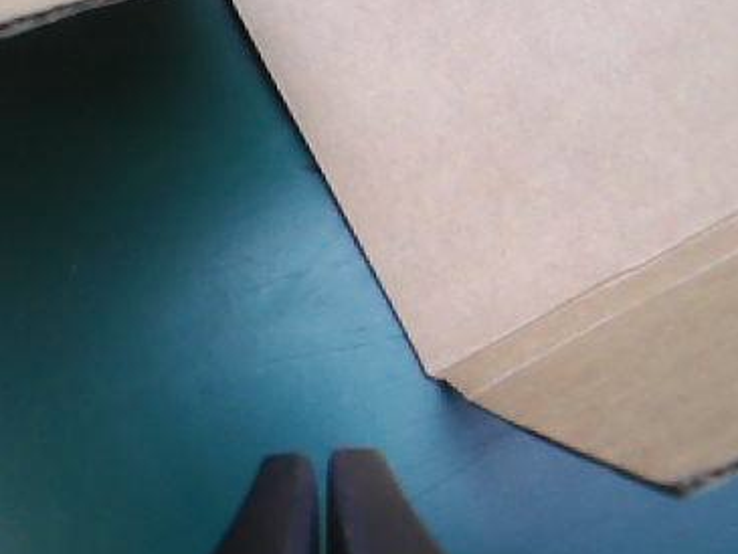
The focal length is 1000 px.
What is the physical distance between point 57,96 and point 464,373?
97 mm

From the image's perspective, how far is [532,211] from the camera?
20.1 centimetres

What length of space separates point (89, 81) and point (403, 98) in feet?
0.21

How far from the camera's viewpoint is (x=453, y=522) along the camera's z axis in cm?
19.3

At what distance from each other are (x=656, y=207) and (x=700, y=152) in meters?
0.01

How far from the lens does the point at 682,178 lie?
20.4 cm

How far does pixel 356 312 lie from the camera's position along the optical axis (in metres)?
0.20

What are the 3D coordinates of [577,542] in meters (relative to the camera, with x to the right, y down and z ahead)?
(0.039, 0.051, 0.194)

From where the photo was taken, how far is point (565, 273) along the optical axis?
0.656 ft

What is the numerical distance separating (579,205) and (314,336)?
59mm

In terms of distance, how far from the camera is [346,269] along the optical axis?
0.20 meters

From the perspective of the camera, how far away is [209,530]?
0.19 meters

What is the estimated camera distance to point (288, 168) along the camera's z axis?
0.651 ft

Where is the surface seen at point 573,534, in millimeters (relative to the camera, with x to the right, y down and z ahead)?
(39, 49, 194)

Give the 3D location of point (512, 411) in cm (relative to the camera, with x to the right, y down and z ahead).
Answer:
(2.3, 2.2, 16.6)

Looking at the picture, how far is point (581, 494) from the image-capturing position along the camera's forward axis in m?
0.20

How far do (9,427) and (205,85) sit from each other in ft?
0.25

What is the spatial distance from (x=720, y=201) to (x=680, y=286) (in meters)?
0.03
